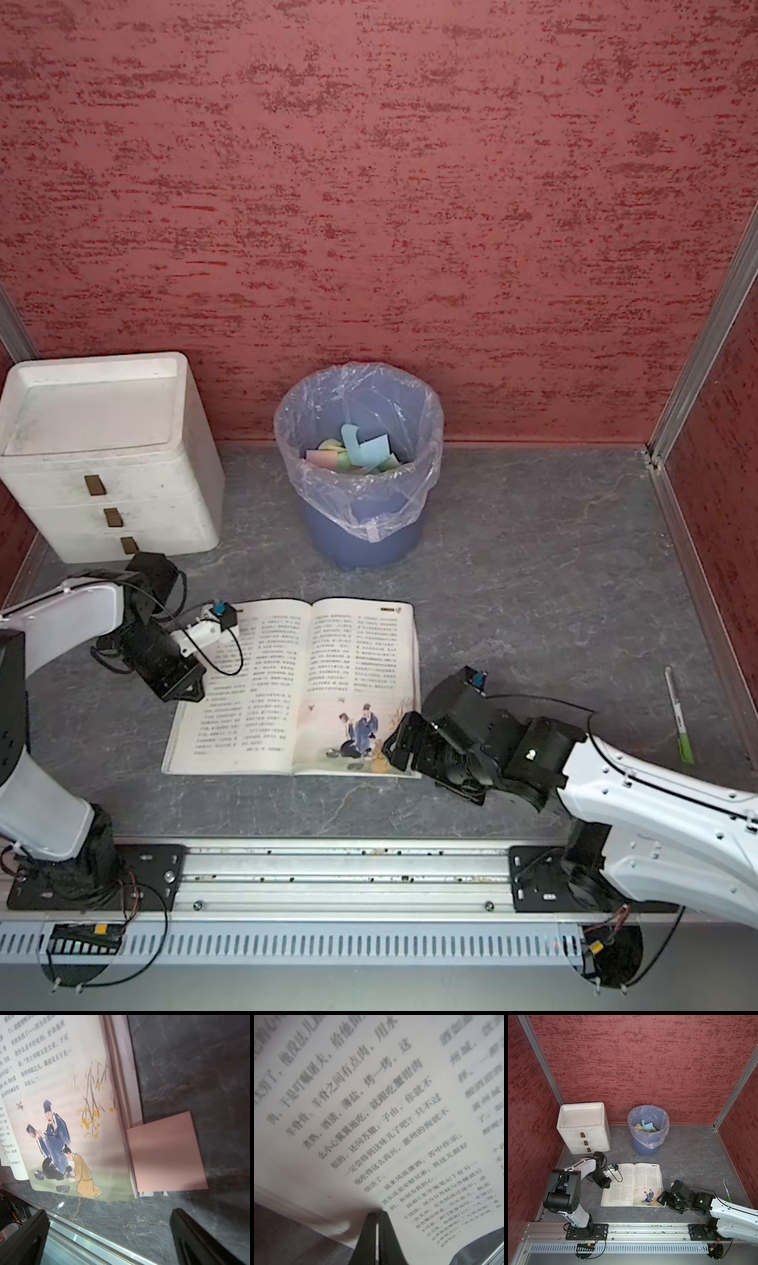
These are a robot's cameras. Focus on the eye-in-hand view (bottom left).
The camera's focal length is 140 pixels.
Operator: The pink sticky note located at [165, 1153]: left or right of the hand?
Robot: right
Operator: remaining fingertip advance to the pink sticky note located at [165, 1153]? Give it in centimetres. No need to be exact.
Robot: approx. 3 centimetres
